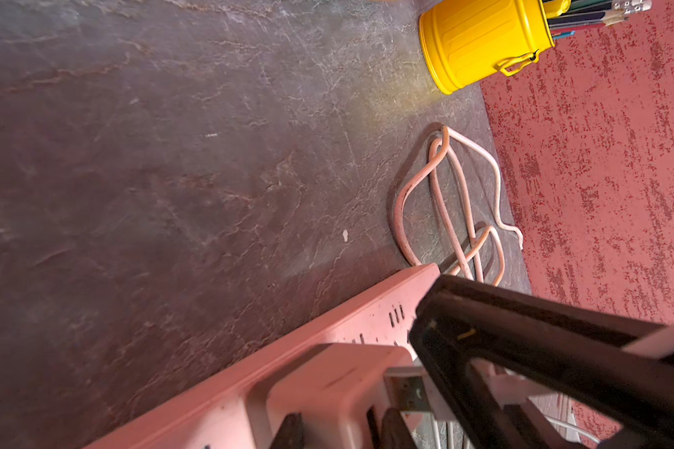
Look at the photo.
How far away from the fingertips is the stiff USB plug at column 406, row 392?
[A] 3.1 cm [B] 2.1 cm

[B] 2.1 cm

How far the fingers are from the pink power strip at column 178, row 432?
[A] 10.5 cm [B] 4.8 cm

[B] 4.8 cm

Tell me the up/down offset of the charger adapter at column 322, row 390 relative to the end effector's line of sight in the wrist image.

up: 0.6 cm

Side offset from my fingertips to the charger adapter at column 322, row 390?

left: 0.6 cm

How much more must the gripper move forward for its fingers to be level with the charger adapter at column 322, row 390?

0.6 cm

